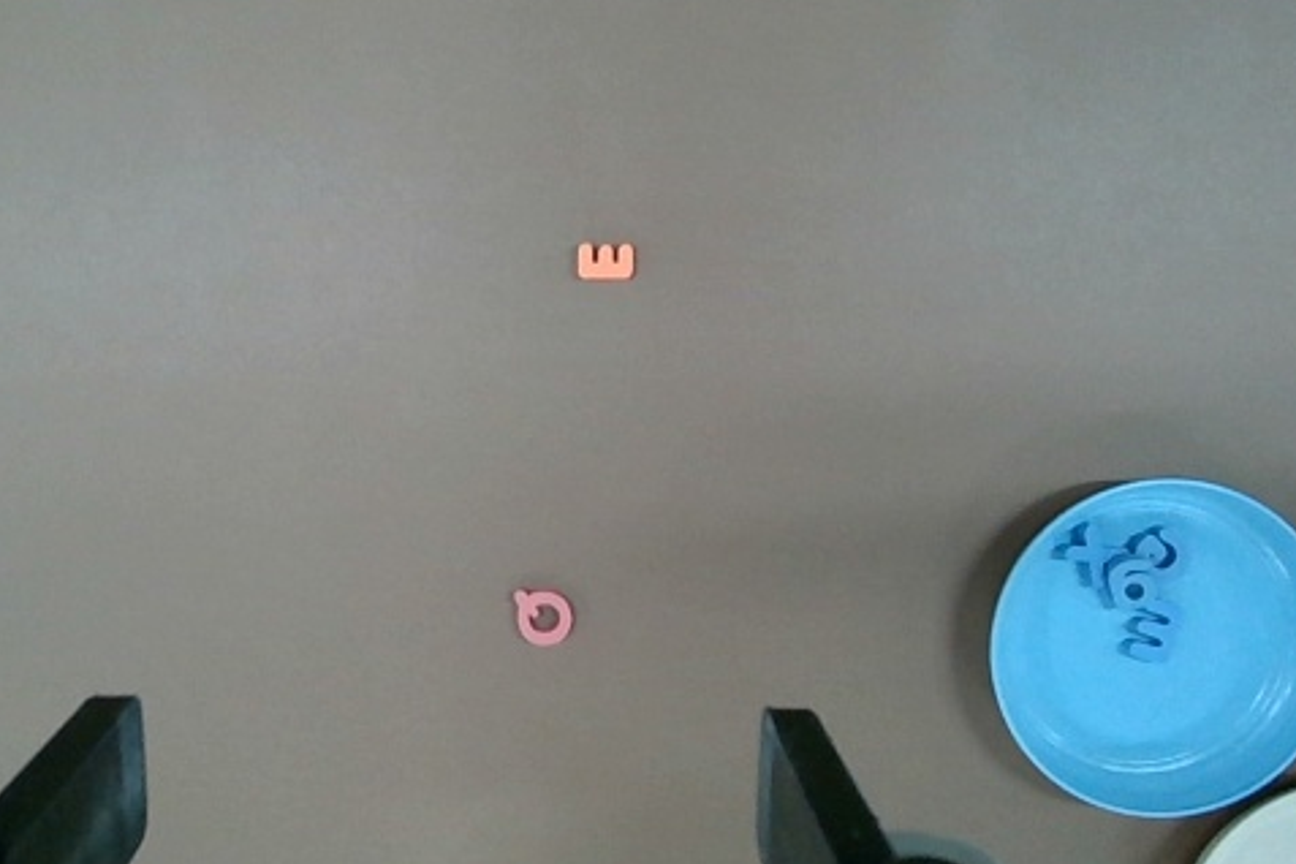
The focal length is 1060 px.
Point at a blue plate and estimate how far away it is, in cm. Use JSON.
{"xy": [1245, 748], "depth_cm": 60.7}
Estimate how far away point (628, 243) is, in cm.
62.0
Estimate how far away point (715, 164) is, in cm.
61.7
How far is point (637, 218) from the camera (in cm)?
62.0
